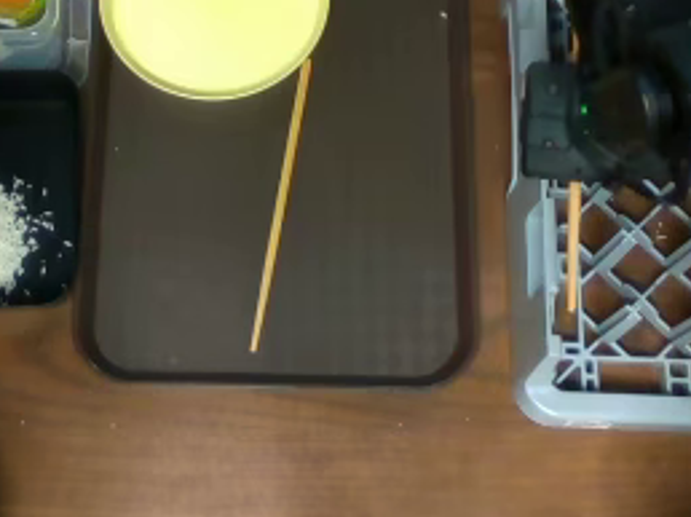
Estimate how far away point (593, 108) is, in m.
0.638
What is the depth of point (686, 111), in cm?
51.5
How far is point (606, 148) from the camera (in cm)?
64.6
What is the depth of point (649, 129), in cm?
53.3
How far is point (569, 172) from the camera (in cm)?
69.6
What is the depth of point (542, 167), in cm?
69.6
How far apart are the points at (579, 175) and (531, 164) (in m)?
0.029
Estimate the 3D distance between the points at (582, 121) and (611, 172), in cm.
5.1
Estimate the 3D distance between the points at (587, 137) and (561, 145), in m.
0.035
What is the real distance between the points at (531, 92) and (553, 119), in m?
0.019
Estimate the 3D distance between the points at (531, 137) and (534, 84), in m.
0.031
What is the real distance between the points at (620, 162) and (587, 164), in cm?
4.0
